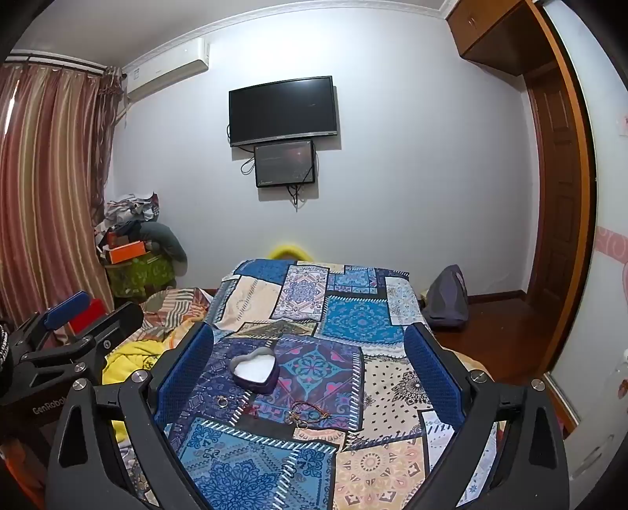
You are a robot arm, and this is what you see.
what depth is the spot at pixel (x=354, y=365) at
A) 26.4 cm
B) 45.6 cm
B)

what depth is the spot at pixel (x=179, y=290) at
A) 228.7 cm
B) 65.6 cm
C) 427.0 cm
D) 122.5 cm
D)

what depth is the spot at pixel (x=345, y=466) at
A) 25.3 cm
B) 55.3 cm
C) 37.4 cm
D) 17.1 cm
A)

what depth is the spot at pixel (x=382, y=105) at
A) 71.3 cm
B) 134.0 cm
B)

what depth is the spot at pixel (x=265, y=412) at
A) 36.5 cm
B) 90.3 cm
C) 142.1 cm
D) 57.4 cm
A)

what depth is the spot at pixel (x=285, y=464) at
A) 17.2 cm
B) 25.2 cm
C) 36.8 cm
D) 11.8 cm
B)

